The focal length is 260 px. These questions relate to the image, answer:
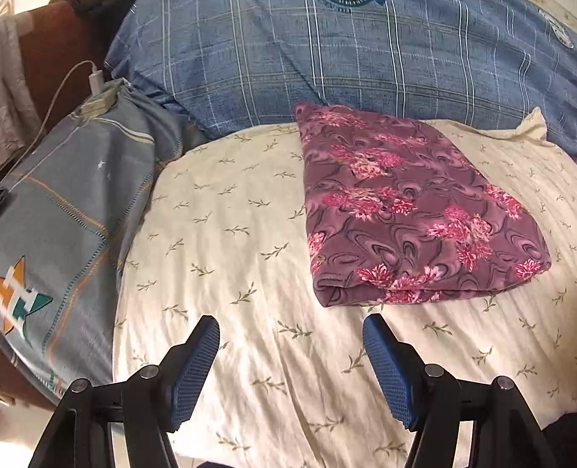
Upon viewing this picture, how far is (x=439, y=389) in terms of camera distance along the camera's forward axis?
0.058m

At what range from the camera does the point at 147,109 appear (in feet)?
1.314

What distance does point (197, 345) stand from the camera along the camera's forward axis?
86mm

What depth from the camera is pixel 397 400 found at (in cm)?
6.7

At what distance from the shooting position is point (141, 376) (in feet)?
0.214

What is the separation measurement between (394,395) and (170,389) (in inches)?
2.81

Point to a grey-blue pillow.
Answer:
(64, 214)

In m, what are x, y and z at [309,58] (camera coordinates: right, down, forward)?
(0.034, -0.291, 0.368)

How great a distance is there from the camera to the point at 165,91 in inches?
15.82

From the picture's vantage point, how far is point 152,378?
66 millimetres

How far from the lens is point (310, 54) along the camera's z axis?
36.2 cm

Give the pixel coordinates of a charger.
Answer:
(96, 82)

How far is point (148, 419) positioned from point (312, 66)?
471 millimetres

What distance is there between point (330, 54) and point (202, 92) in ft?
0.754

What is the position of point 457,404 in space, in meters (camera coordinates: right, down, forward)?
(0.047, 0.047, 0.051)

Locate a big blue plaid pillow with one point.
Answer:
(351,52)

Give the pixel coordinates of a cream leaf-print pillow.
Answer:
[235,257]

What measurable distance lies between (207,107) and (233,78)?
0.072 m
